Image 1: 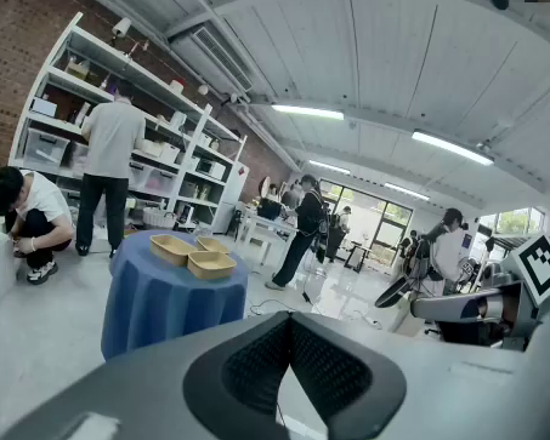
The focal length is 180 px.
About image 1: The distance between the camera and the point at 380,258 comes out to four hundred thirty-two centimetres.
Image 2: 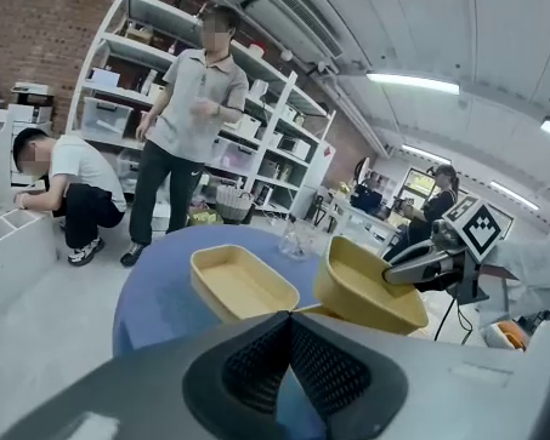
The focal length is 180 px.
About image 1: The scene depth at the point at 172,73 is two hundred twelve centimetres.
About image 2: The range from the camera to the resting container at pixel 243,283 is thirty-one centimetres.
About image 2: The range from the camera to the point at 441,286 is twenty-two centimetres.
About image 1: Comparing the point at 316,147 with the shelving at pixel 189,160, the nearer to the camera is the shelving at pixel 189,160.
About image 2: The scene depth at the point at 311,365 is eight centimetres.
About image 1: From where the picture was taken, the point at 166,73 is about two hundred five centimetres away.
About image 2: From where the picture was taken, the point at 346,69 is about two hundred thirty-nine centimetres away.
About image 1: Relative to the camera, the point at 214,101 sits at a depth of two hundred ninety-two centimetres.
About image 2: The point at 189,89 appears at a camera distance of eighty-one centimetres.
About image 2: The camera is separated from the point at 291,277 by thirty-nine centimetres.
